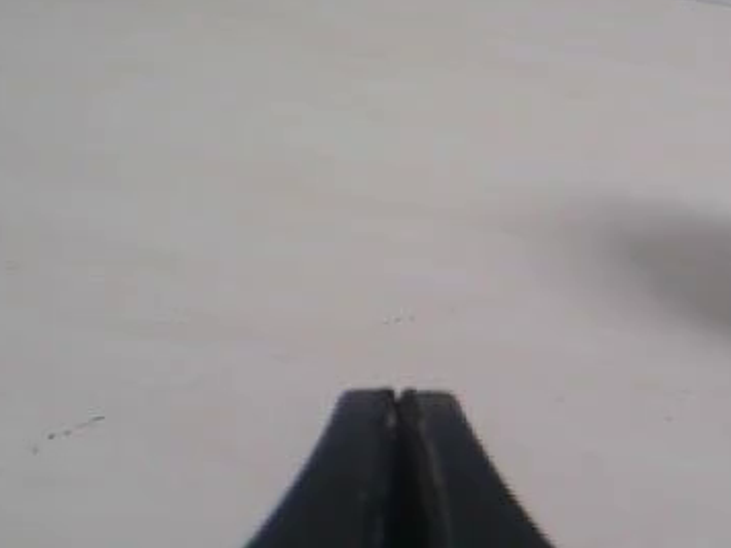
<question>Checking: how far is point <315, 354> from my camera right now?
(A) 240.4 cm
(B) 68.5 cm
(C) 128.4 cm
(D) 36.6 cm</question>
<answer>(D)</answer>
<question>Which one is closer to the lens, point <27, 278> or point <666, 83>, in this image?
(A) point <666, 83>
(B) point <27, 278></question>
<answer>(B)</answer>
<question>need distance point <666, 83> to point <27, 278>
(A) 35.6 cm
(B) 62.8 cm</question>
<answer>(A)</answer>
